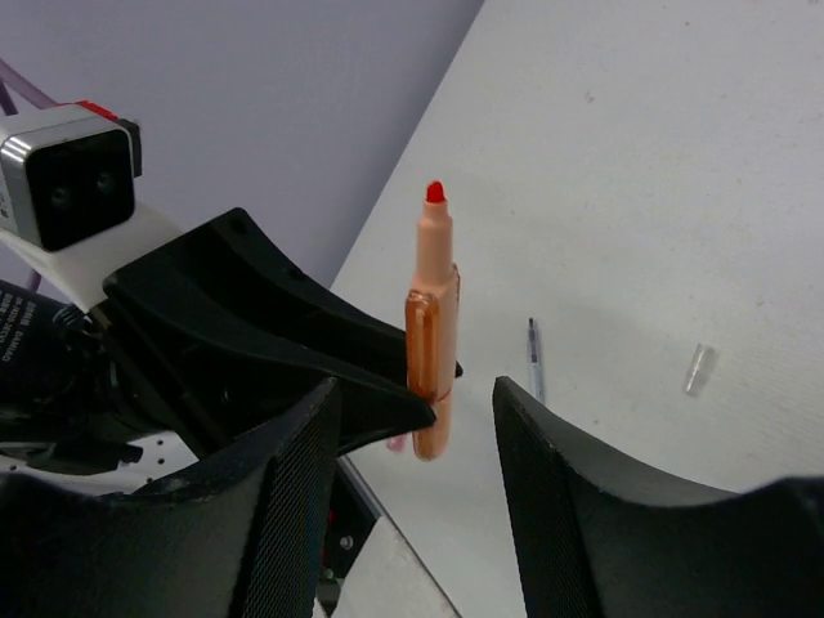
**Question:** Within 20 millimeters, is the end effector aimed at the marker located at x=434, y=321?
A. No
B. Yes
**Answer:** B.

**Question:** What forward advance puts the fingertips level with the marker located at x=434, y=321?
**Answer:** 1.5 centimeters

